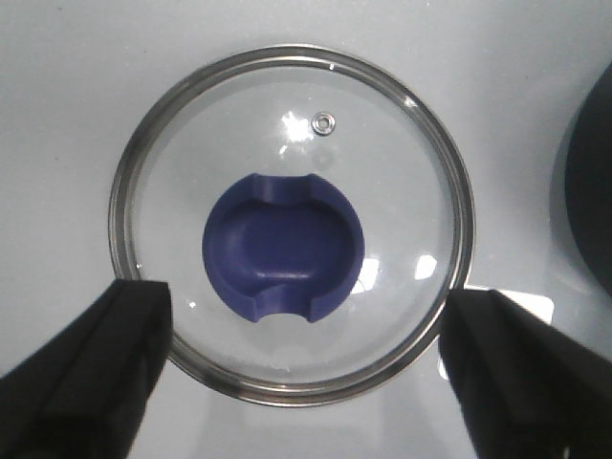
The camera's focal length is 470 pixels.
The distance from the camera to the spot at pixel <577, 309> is 23.2 cm.
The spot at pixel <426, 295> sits 23.5 cm from the camera.
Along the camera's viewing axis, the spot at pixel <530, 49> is 22.3 cm out.
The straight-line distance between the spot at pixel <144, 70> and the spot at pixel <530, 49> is 18.4 cm.
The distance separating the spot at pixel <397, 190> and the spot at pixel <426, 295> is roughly 5.5 cm.
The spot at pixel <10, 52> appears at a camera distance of 22.8 cm.
